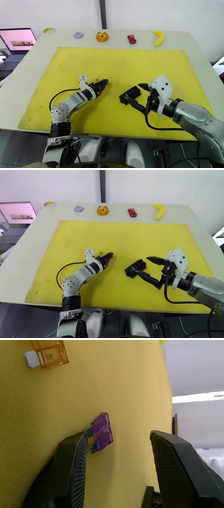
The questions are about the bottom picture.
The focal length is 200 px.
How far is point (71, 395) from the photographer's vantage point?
8.7 cm

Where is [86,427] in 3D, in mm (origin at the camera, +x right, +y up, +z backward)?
(-13, -2, -98)

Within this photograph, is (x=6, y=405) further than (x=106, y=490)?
No

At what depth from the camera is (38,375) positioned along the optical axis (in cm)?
6.8

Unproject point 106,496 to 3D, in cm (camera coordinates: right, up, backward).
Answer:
(-0.3, -4.0, -10.8)

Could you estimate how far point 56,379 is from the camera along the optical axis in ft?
0.253

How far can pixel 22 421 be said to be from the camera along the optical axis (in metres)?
0.060

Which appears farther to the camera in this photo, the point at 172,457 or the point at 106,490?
the point at 106,490

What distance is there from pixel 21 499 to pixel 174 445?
55mm

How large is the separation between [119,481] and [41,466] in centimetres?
7.2

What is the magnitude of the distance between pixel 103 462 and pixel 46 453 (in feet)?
0.155

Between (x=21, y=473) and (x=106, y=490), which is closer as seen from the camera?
(x=21, y=473)

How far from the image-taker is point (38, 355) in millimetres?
65

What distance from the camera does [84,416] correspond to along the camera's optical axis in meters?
0.097

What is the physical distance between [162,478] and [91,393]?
55mm

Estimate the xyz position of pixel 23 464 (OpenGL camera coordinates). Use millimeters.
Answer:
(-28, -13, -60)

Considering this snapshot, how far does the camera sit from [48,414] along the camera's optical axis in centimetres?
7.1

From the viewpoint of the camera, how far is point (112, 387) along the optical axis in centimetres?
13.0

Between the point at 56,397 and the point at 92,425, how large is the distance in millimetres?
27

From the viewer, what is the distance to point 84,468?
0.081 meters
